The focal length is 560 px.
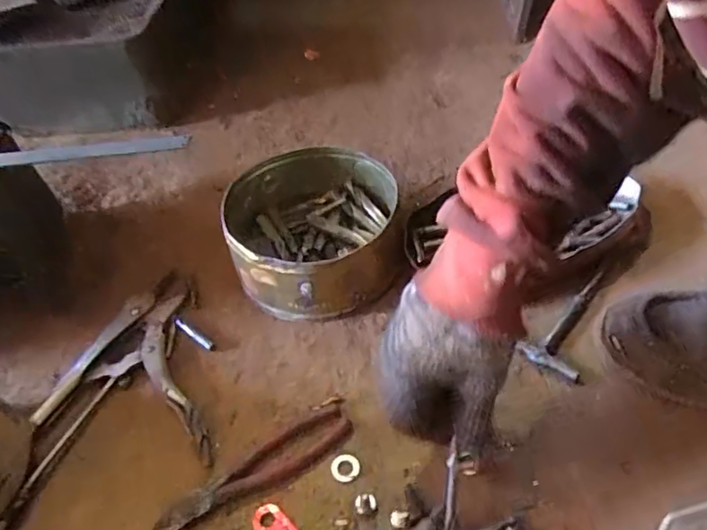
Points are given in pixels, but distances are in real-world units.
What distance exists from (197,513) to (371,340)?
21.6 centimetres

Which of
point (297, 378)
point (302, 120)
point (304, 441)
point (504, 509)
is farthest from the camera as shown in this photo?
point (302, 120)

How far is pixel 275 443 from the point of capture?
19.25 inches

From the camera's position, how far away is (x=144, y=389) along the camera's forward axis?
0.527 m

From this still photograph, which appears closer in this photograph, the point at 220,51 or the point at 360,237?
the point at 360,237

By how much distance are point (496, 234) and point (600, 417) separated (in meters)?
0.228

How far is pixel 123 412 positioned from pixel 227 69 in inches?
24.35

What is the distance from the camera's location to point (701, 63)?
30.9 cm

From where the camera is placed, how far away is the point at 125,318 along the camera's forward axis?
1.913 ft

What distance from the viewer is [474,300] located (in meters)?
0.360

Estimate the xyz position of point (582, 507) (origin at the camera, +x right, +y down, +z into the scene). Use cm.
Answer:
(17.8, 18.9, 43.1)

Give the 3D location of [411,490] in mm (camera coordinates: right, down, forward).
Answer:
(47, 182, 450)

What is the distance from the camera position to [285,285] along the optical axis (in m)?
0.543

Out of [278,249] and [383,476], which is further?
[278,249]

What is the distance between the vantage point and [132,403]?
20.44 inches

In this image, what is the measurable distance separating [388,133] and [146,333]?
1.551 ft

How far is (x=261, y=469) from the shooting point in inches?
18.51

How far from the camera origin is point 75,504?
46.3 cm

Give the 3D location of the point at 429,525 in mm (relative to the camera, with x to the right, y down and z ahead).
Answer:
(57, 195, 417)

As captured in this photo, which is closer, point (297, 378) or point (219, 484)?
point (219, 484)

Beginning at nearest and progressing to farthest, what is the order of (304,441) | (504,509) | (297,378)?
(504,509) < (304,441) < (297,378)

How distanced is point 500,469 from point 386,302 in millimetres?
208

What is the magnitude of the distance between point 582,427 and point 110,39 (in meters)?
0.761
